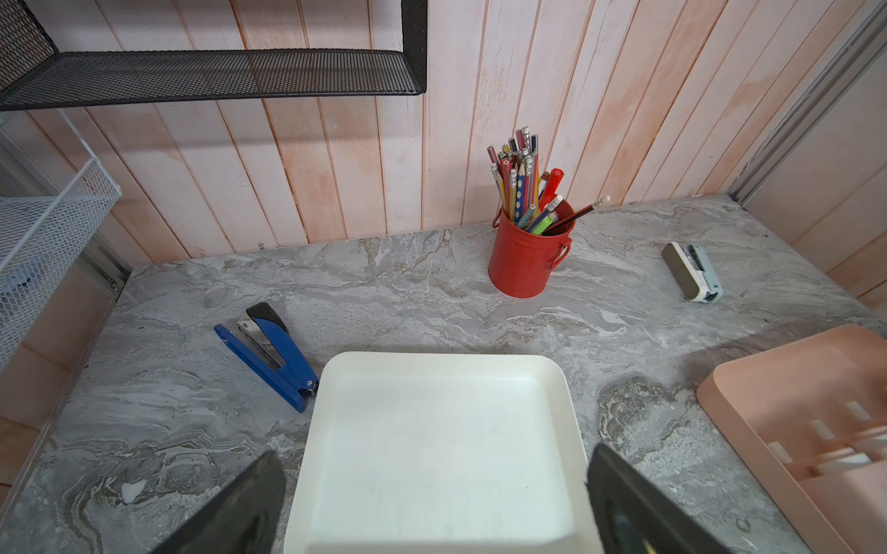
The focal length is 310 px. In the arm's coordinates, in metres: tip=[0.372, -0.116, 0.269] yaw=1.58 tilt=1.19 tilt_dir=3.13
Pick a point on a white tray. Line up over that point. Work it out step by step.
White tray: at (445, 462)
Spot straight below the gripper: (427, 536)
Offset right in the image ≈ 0.018 m
Offset up in the image ≈ 0.057 m
Image right, in the arm's axes = (cos(yaw), sin(yaw)) = (cos(1.58), sin(1.58)) = (-0.009, 1.000)
Image up, in the arm's axes = (-sin(yaw), cos(yaw)) = (-1.000, -0.009)
Move = offset right × image right + offset up × image up = 0.018 × (-0.009, 1.000) + 0.057 × (-1.000, -0.009) = (-0.057, 0.017) m
Goal = tip + move = (0.372, -0.116) + (-0.057, 0.017) = (0.315, -0.099) m
Length of the move = √((-0.057)² + 0.017²) = 0.059 m
Lined up before the move (within 0.02 m)? 0.059 ≥ 0.02, so no
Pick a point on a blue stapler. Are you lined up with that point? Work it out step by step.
Blue stapler: at (291, 377)
Spot straight below the gripper: (427, 536)
Offset right in the image ≈ -0.152 m
Offset up in the image ≈ 0.130 m
Image right, in the arm's axes = (cos(yaw), sin(yaw)) = (cos(1.58), sin(1.58)) = (-0.009, 1.000)
Image up, in the arm's axes = (-sin(yaw), cos(yaw)) = (-1.000, -0.009)
Move = offset right × image right + offset up × image up = -0.152 × (-0.009, 1.000) + 0.130 × (-1.000, -0.009) = (-0.129, -0.153) m
Goal = tip + move = (0.372, -0.116) + (-0.129, -0.153) = (0.243, -0.269) m
Length of the move = √((-0.129)² + (-0.153)²) = 0.200 m
Lined up (within 0.02 m)? 0.200 ≥ 0.02, so no
